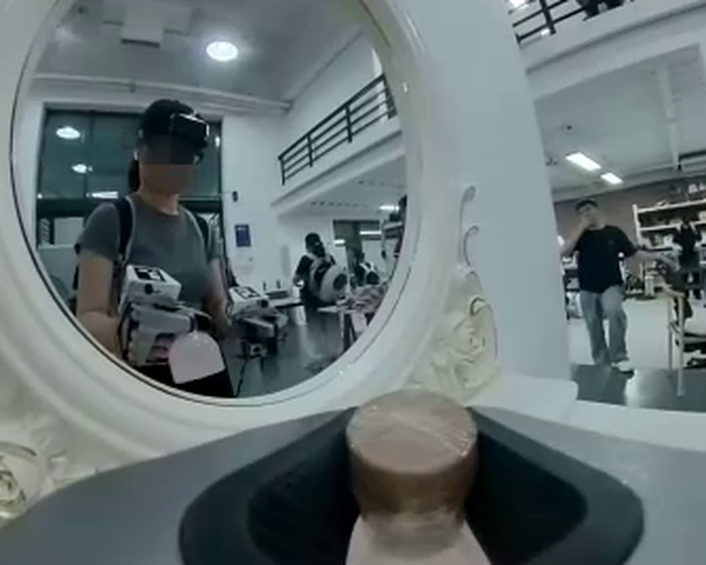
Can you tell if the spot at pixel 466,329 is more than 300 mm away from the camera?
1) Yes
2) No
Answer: 1)
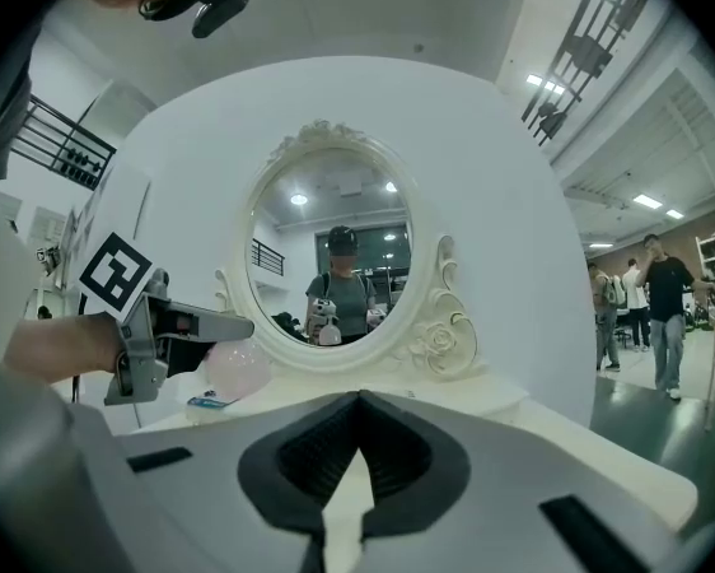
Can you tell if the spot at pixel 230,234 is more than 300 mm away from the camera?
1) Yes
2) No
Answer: 1)
